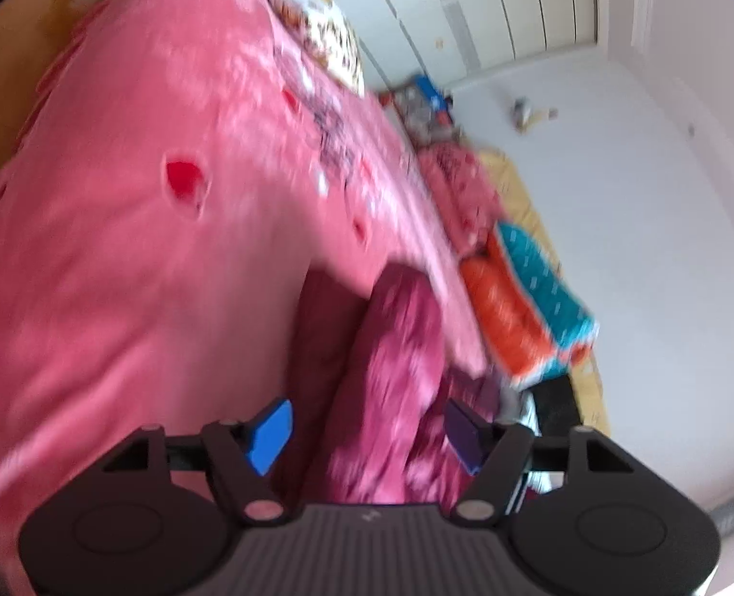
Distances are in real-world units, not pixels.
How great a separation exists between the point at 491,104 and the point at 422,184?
4.256 feet

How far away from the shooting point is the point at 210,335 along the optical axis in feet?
0.631

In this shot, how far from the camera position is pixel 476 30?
1914 mm

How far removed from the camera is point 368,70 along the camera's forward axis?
2.185 m

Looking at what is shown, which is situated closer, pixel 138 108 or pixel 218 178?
pixel 138 108

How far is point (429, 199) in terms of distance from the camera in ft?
5.411

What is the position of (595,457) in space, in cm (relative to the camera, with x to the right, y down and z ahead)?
(6.1, 4.1, 7.4)

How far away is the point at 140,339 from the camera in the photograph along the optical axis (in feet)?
0.494

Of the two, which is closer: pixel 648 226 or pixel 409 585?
pixel 409 585

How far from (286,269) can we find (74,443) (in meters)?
0.216

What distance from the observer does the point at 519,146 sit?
2.111 metres

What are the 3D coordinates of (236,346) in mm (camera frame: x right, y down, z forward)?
(-81, 29, 210)

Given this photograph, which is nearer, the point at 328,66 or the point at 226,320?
the point at 226,320

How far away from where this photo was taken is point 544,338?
1.282 meters

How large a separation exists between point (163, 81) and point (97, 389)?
0.742ft

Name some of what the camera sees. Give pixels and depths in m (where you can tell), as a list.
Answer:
- dark red garment (391, 349)
- pink bedspread (131, 272): 0.156 m
- pale wall (636, 224): 1.692 m

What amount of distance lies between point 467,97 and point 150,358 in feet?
9.290

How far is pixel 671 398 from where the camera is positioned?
140.7cm
